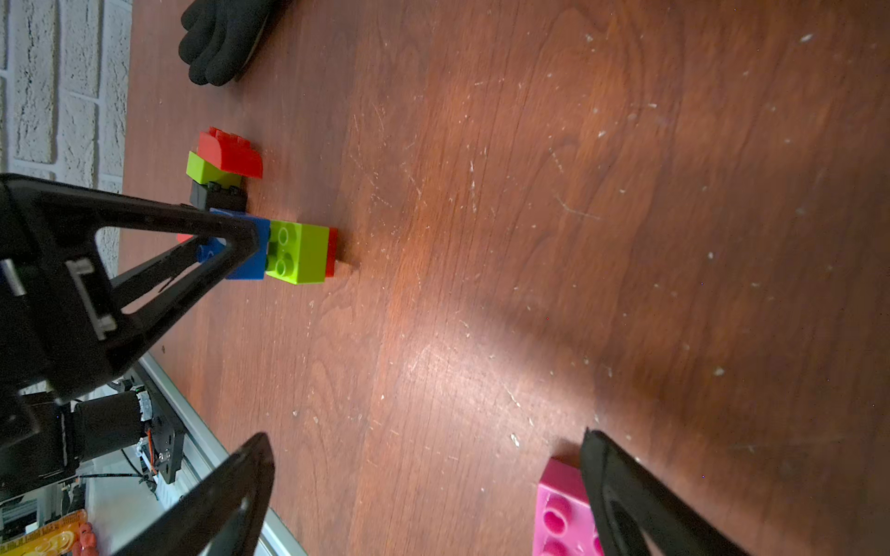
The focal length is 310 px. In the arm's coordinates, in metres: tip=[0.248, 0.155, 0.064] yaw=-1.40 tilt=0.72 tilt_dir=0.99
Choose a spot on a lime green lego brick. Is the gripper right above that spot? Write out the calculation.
Lime green lego brick: at (298, 242)
Where the gripper would land: (500, 390)
Gap right in the image ≈ -0.104 m
Gap up in the image ≈ 0.067 m
Image right, in the arm's axes = (cos(yaw), sin(yaw)) = (cos(-1.40), sin(-1.40)) = (0.170, -0.985)
Image up, in the arm's axes = (-sin(yaw), cos(yaw)) = (0.985, 0.170)
Move = gap right × image right + gap up × image up = -0.104 × (0.170, -0.985) + 0.067 × (0.985, 0.170) = (0.048, 0.114) m
Target = tip + move = (0.248, 0.155) + (0.048, 0.114) = (0.296, 0.269) m
Distance to move = √(0.048² + 0.114²) = 0.124 m
Lined up (within 0.02 m)? 0.124 ≥ 0.02, so no
